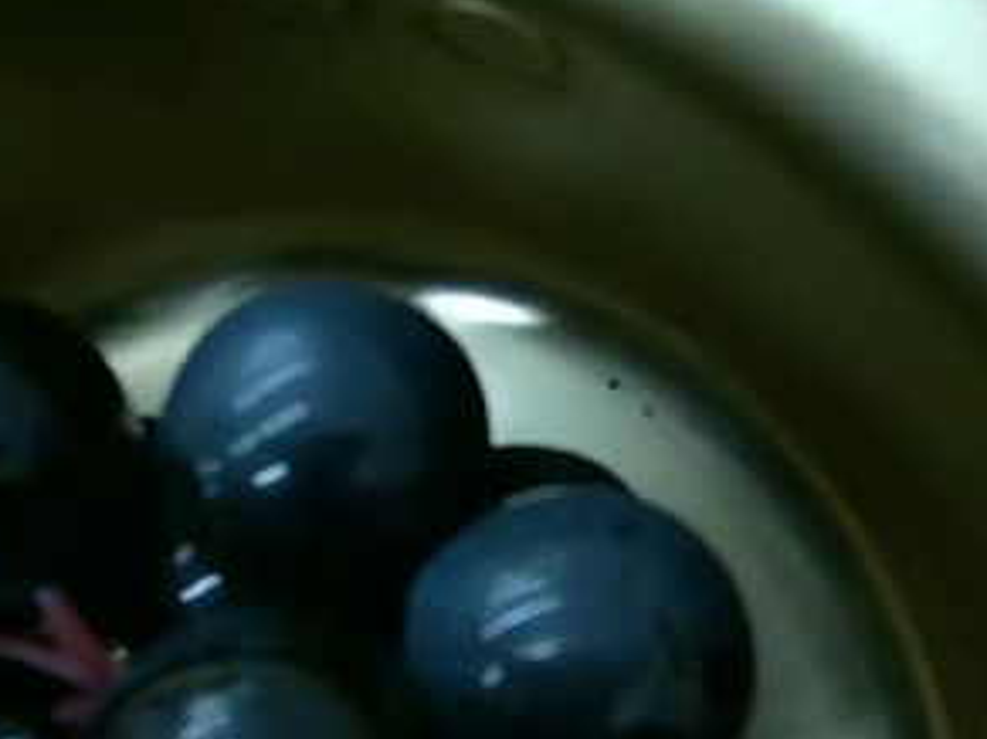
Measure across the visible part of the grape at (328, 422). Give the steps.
Actual size: about 2.2 cm
Edges: (221, 574), (412, 306)
Apparent size = sqrt((412 - 221)^2 + (574 - 306)^2) = 329 px
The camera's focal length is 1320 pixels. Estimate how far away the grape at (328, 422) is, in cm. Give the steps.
Distance from the camera = focal length * actual size / apparent size = 1320 * 2.2 / 329 = 8.8 cm
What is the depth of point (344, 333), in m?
0.089
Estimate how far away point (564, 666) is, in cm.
7.6
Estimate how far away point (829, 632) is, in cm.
13.1
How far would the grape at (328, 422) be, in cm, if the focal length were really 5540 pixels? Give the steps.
Distance from the camera = focal length * actual size / apparent size = 5540 * 2.2 / 329 = 37.0 cm
